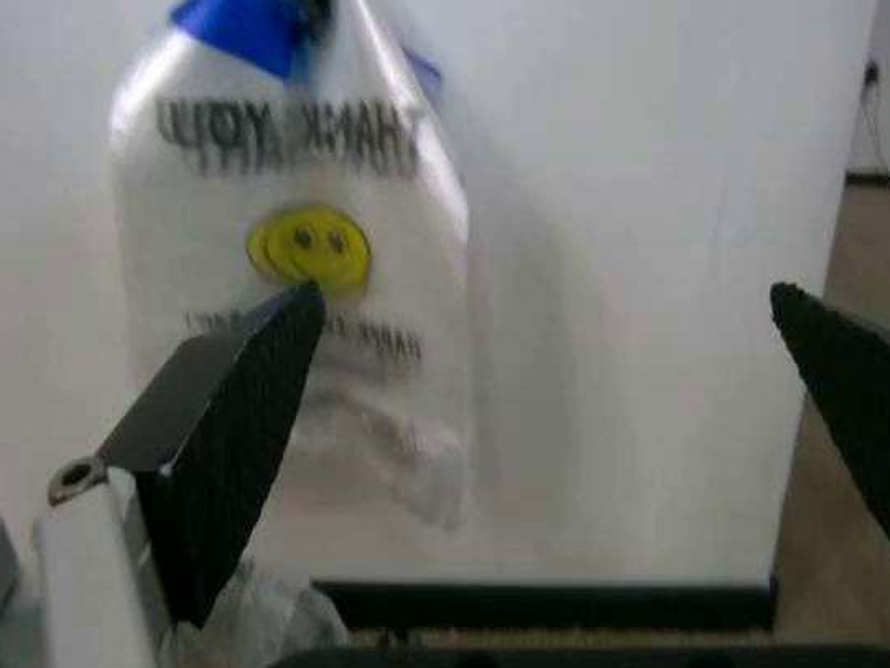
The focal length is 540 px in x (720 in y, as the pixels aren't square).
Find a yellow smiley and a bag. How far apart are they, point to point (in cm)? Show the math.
Yellow smiley: pixel (313, 242), depth ~ 49.1 cm
Bag: pixel (283, 157), depth ~ 48.0 cm
Difference in the image plane ~ 6.2 cm
Depth difference = 49.1 - 48.0 = 1.1 cm
Total distance = sqrt(difference in the image plane**2 + depth difference**2) = sqrt(6.2**2 + 1.1**2) = 6.3 cm
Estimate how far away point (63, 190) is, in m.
0.510
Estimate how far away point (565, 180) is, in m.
0.512
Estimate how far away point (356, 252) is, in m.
0.477
